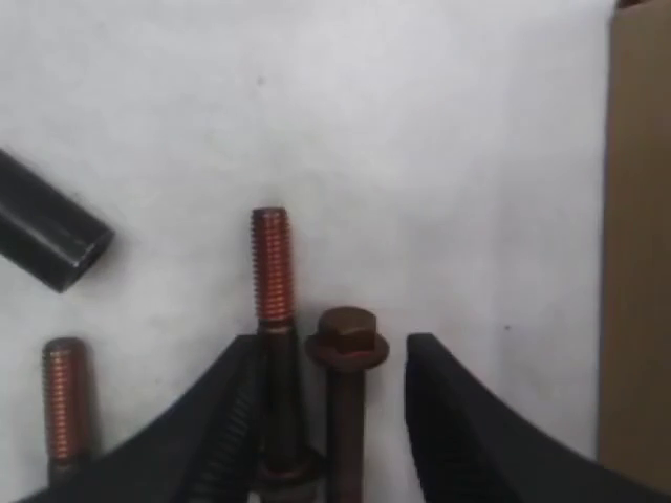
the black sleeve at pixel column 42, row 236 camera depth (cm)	11
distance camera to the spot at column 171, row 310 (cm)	13
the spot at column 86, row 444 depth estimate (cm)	13
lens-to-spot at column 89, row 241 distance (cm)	11
